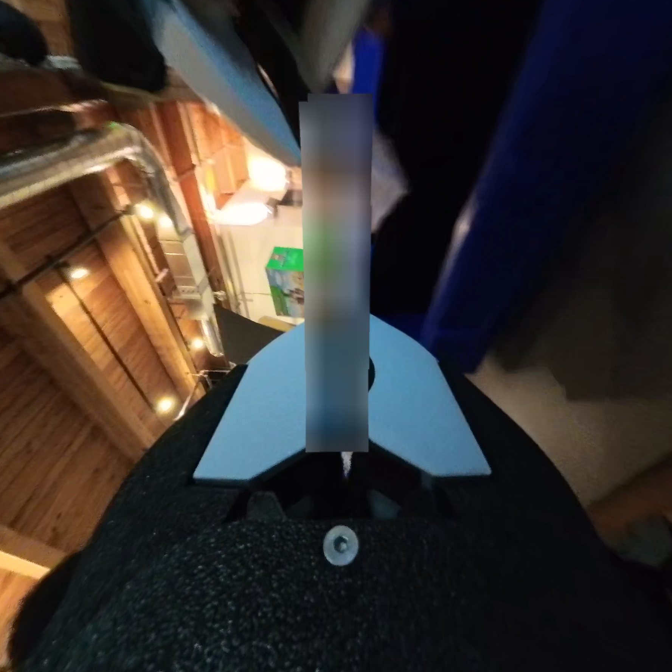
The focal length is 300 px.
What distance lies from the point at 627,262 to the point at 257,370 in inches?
5.26

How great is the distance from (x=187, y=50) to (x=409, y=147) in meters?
0.113

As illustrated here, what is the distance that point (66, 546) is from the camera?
3037 mm

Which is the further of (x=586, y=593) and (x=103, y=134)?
(x=103, y=134)

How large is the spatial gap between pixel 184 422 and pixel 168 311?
4.598 metres

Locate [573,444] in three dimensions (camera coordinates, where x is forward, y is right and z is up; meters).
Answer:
(0.128, 0.101, -0.046)

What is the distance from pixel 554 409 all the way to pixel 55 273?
12.475 feet

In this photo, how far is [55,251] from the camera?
2.840 meters

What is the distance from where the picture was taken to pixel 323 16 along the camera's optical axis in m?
0.121

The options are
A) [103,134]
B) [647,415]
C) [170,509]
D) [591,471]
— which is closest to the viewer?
[170,509]

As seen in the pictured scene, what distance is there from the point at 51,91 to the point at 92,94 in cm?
42.0

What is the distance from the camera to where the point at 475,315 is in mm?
147

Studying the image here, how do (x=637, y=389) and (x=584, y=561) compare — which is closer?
(x=584, y=561)

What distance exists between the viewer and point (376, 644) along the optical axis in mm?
40

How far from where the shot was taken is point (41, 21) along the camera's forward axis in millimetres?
2552

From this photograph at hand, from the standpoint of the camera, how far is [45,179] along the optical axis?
1.936 meters

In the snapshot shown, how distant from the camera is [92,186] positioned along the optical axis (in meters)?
2.884

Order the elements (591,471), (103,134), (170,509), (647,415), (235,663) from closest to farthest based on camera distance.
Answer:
(235,663), (170,509), (647,415), (591,471), (103,134)

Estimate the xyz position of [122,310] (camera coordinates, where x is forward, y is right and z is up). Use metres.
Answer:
(3.725, -2.556, 0.312)

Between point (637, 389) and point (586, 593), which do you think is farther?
point (637, 389)

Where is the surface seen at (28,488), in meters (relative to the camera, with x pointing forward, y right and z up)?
(2.700, -2.642, -1.314)

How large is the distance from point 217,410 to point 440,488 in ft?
0.186

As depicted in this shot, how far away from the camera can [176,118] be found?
12.253 ft
